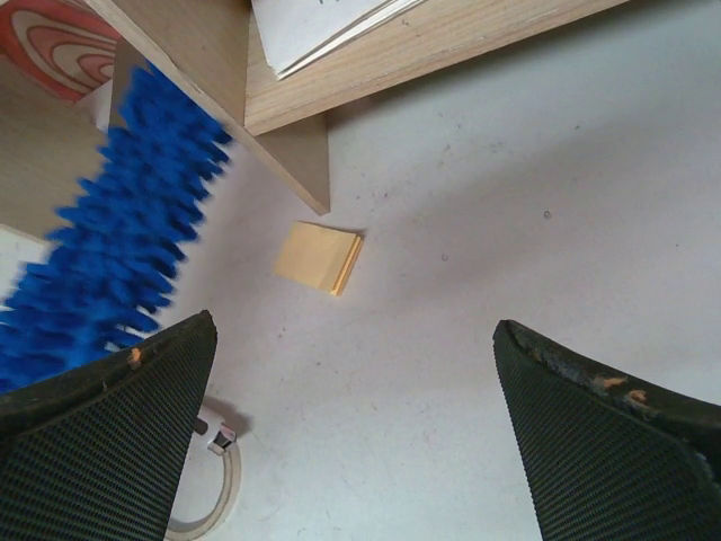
How far does the spot at [306, 27] lie from the point of view of this shot in meters? Just the number.
Answer:
0.269
How far is the spot at [408, 382] from where the picture was taken in meters? Just the number.
Answer:
0.313
Along the viewing direction, how far away is the spot at [33, 460] in meters? Just the number.
Answer:
0.067
what depth is the spot at [363, 126] at
(Unit: meters) Just the number.
Answer:
0.406
Give me the range from the camera to the spot at [619, 272]. (Unit: meters) Just the number.
Answer:
0.282
From the camera, how far is the spot at [316, 446] in meters? Just the number.
Answer:
0.324
Let me know the depth of the spot at [162, 83]. (Unit: meters) Just the number.
Answer:
0.280
